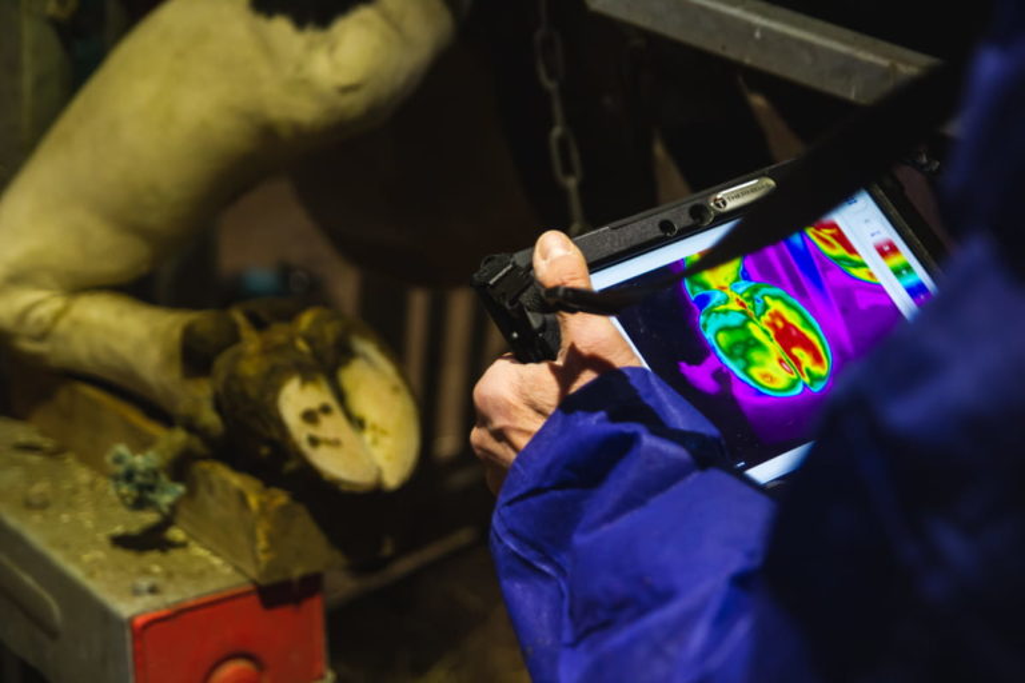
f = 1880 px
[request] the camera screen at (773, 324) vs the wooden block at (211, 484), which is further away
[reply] Farther: the wooden block
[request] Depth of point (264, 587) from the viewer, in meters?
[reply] 1.406 meters.
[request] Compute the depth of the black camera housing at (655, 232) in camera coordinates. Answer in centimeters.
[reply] 101.8 centimeters from the camera.
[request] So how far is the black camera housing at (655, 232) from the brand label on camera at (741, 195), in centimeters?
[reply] Close to 5.4 centimeters.
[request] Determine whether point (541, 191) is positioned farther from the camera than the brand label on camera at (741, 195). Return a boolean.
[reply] true
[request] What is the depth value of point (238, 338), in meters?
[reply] Roughly 1.441 meters from the viewpoint.
